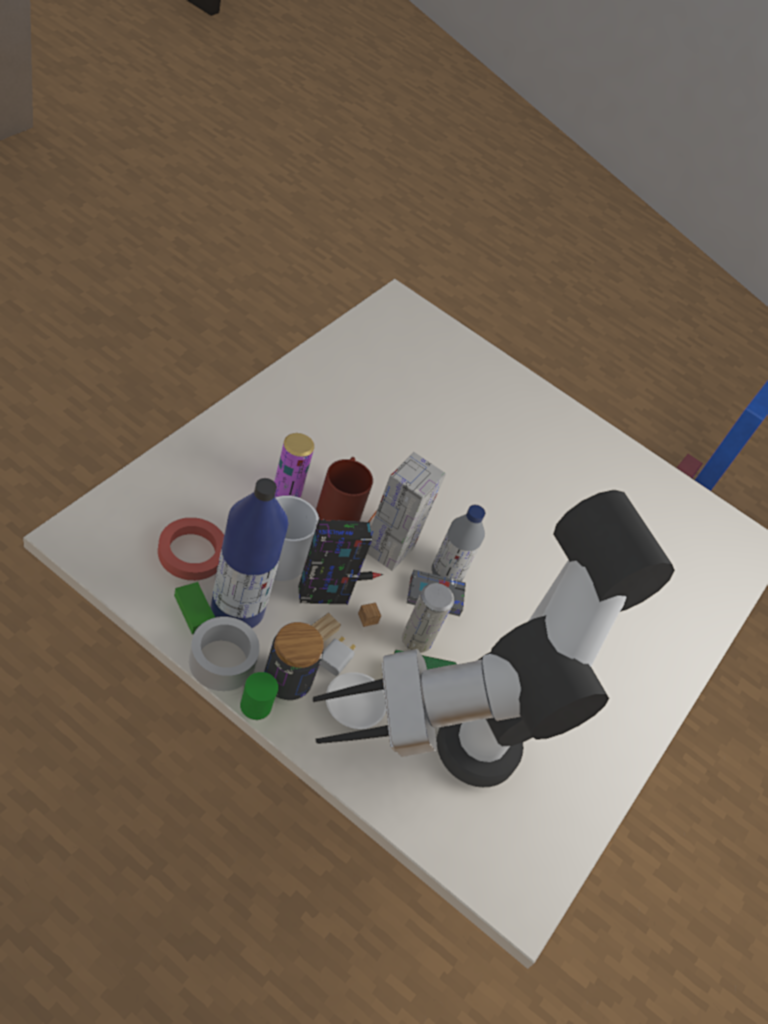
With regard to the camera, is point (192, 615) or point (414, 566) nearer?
point (192, 615)

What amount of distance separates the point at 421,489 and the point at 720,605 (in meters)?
0.661

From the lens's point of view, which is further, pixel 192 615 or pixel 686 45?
pixel 686 45

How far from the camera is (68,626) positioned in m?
2.474

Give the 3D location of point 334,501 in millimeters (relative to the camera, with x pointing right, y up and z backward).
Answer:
(-84, 18, -1776)

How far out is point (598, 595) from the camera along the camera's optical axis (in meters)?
1.202

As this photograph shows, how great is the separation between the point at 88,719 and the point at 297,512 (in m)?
0.917

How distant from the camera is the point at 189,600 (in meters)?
1.655

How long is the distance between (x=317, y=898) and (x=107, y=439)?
1.344m

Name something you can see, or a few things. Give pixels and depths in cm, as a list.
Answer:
- mug (348, 482): 184.8 cm
- bowl (358, 705): 163.0 cm

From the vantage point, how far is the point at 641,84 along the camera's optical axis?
4.092m

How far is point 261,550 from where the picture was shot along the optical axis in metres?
1.504

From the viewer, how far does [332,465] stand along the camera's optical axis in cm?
179.1

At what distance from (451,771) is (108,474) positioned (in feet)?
5.028

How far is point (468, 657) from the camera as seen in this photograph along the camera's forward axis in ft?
5.705

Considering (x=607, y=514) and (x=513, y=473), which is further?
(x=513, y=473)

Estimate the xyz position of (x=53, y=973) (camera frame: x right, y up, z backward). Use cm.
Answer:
(-63.3, -88.4, -200.9)

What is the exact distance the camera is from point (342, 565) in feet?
5.428
